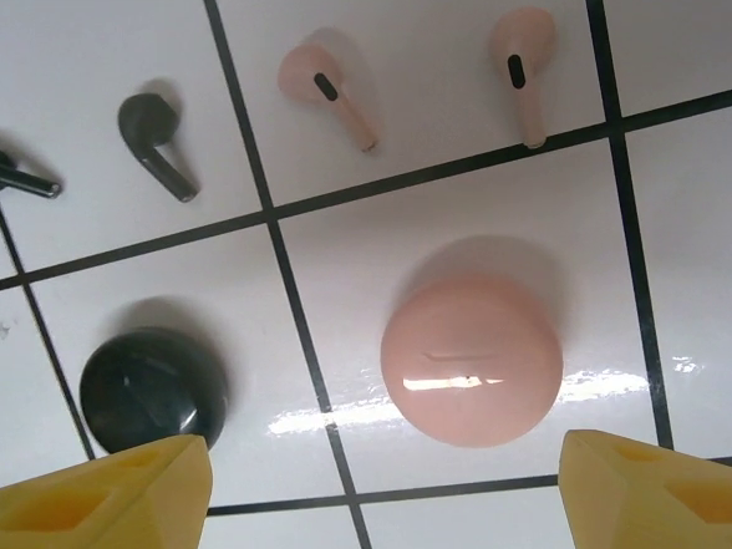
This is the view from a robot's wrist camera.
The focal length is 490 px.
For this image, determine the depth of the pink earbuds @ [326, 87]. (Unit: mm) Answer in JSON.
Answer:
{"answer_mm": 127}
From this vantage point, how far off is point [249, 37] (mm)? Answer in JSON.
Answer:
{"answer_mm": 141}
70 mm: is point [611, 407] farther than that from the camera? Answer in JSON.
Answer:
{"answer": true}
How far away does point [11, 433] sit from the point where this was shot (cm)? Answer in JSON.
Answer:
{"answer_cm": 19.6}
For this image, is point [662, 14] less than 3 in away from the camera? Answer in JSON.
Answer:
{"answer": false}
